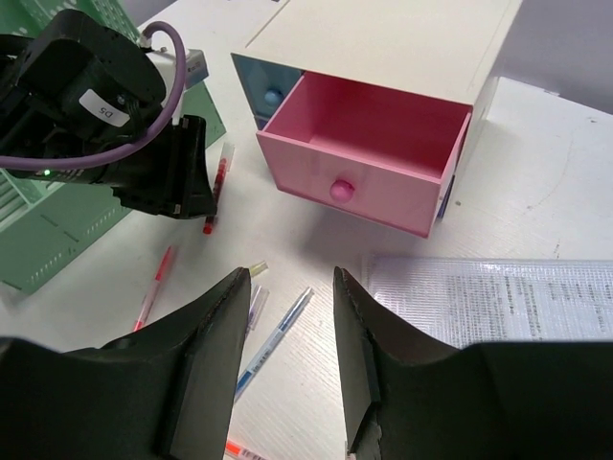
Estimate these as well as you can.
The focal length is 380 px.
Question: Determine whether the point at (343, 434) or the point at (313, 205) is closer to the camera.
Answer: The point at (343, 434)

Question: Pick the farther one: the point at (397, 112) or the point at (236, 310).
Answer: The point at (397, 112)

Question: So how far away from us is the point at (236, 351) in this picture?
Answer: Around 0.120 m

